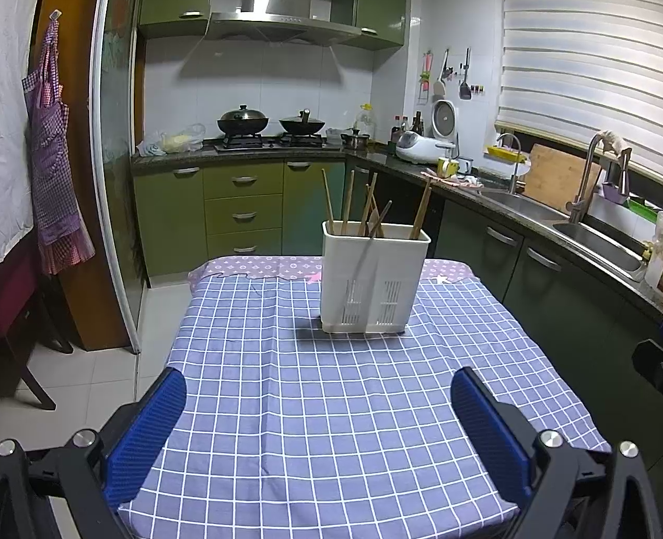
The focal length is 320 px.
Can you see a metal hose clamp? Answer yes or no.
no
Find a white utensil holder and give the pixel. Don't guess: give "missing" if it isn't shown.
(374, 284)
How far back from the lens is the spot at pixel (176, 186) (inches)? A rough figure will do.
63
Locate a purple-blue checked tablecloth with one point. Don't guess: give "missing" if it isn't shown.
(348, 409)
